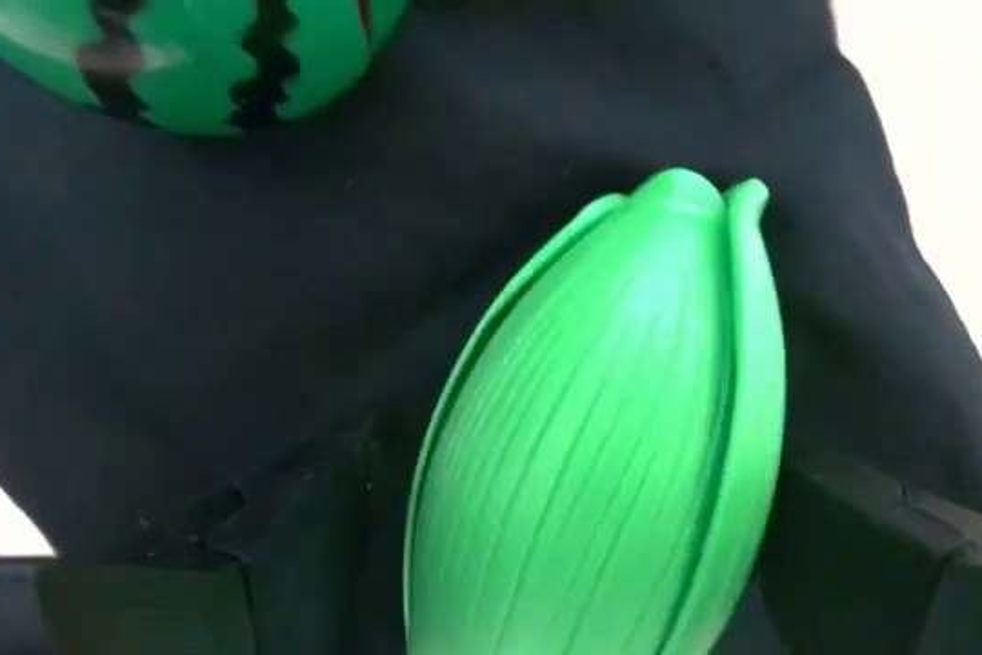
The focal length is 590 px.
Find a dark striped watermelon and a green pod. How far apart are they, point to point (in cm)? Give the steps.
Dark striped watermelon: at (195, 66), depth: about 6.9 cm
Green pod: at (599, 470), depth: about 8.2 cm
Difference across the image: about 7.1 cm
Depth difference = 8.2 - 6.9 = 1.3 cm
Total distance = sqrt(difference across the image^2 + depth difference^2) = sqrt(7.1^2 + 1.3^2) = 7.2 cm
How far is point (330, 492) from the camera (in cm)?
8.1
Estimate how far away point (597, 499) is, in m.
0.082
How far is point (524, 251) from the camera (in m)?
0.105
